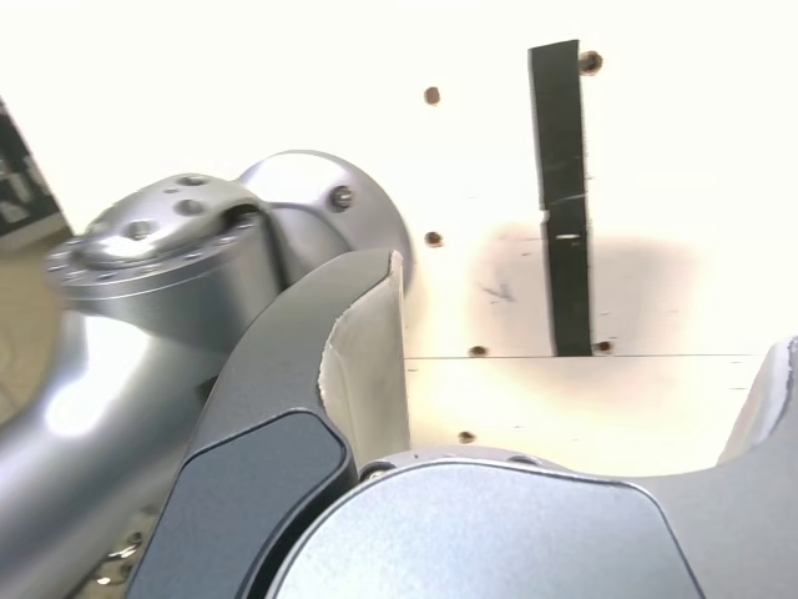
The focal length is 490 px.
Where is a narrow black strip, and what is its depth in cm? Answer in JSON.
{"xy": [552, 63], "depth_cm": 19.2}
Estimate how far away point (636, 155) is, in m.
0.201
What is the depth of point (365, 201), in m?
0.229
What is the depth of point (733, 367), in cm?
23.7
